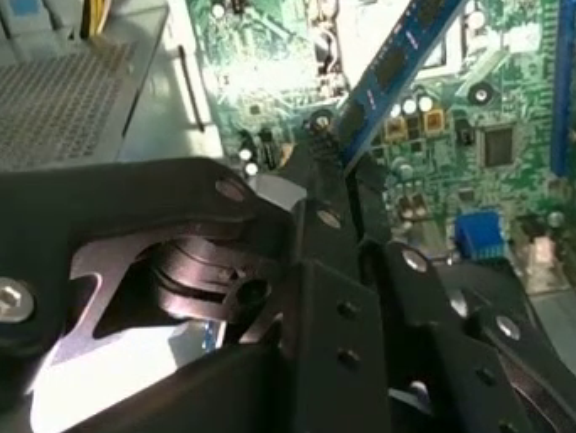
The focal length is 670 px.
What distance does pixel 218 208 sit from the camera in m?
0.109

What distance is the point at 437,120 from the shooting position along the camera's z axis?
1.019 ft

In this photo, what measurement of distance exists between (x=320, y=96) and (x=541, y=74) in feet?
0.333

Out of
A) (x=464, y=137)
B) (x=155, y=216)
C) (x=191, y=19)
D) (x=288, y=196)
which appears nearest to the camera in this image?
(x=155, y=216)

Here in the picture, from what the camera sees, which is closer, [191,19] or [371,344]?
[371,344]

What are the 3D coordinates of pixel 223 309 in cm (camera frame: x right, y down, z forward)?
(-1.1, 1.6, 11.3)

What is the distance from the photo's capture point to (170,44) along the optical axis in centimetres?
28.4

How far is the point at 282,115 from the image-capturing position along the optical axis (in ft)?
1.030

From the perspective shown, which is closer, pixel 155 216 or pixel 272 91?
pixel 155 216

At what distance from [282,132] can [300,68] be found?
0.033 meters

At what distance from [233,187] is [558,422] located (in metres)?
0.064

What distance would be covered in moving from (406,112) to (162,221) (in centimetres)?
22.6

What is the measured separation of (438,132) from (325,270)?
23.8cm

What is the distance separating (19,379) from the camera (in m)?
0.070

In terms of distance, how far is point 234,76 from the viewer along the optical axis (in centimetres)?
30.2

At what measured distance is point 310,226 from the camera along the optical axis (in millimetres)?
116

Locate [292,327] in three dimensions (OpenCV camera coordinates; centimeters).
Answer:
(0.1, 1.4, 8.6)

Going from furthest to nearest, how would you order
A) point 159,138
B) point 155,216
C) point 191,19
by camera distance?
point 191,19
point 159,138
point 155,216

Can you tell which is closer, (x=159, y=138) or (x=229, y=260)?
(x=229, y=260)

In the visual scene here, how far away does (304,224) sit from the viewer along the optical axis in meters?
0.116

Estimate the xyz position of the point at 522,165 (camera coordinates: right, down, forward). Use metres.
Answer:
(0.117, -0.025, 0.334)

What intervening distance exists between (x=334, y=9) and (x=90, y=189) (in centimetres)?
21.2

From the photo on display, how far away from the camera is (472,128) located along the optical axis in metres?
0.320
